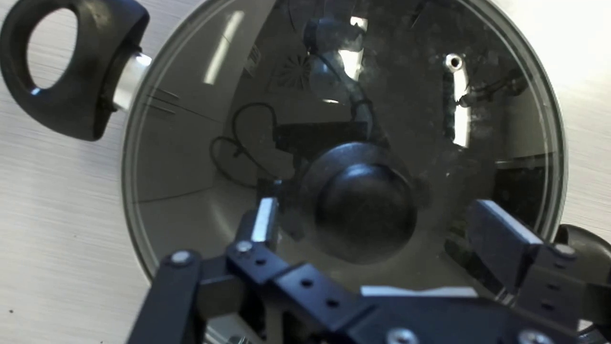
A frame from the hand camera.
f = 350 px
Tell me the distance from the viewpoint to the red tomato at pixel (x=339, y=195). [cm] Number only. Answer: not in this picture
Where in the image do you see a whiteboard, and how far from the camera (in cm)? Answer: whiteboard not found
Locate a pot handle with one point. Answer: (x=95, y=95)
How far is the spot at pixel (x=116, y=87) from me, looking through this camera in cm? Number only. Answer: 20
